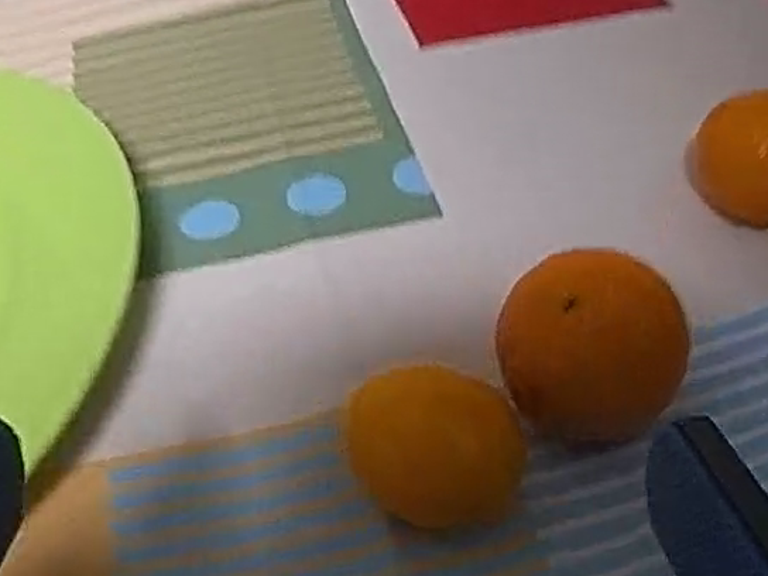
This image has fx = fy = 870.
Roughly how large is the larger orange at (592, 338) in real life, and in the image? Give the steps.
Physical size ≈ 4.1 cm
Opposite edges: (592, 249), (592, 444)
Apparent size = 444 − 249 = 195 px
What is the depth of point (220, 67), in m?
0.30
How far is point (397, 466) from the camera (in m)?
0.15
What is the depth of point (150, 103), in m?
0.29
